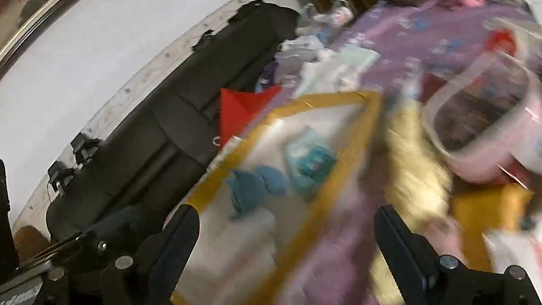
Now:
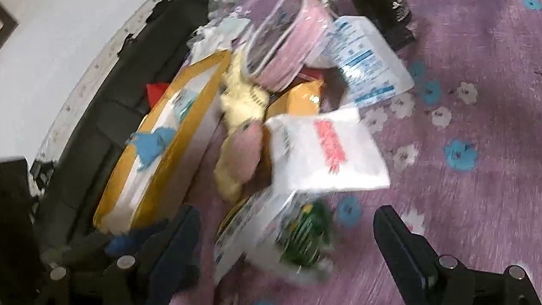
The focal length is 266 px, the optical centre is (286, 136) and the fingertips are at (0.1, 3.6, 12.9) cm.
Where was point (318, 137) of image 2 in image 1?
[537, 268]
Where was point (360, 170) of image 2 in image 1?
out of view
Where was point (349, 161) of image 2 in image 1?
out of view
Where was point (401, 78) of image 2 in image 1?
out of view
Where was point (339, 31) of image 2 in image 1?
out of view
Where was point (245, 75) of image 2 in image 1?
[434, 149]
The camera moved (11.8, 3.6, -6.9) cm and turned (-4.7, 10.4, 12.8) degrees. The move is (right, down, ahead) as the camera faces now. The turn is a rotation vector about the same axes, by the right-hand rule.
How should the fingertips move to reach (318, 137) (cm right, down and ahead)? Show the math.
Match in image 1: (537, 268)
Lens distortion: too large to triangulate
Estimated depth ≈ 18.1 cm
Right of the camera = (x − centre x) × depth ÷ focal length = (318 − 286) × 18.1 ÷ 266 = 2.2 cm
Down from the camera = (y − centre y) × depth ÷ focal length = (137 − 136) × 18.1 ÷ 266 = 0.1 cm
Offset = (right, down, depth) − fingertips = (2.2, 0.1, 18.1) − (0.1, 3.6, 12.9) = (2.1, -3.5, 5.2) cm
Would closing now pinch that exact spot? no
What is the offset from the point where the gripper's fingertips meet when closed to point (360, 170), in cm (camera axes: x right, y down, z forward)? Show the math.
Match in image 1: out of view, so can't triangulate
Estimated depth ≈ 16.7 cm
Right of the camera ≈ 4.8 cm
Down from the camera ≈ 2.2 cm
Offset = (right, down, depth) − fingertips = (4.8, 2.2, 16.7) − (0.1, 3.6, 12.9) = (4.7, -1.4, 3.8) cm
Would closing now pinch that exact spot? no
